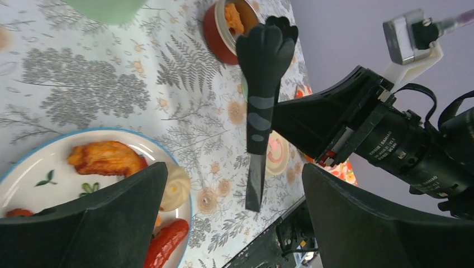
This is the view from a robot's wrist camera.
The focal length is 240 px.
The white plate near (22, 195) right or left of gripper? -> Left
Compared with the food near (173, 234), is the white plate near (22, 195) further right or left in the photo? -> Left
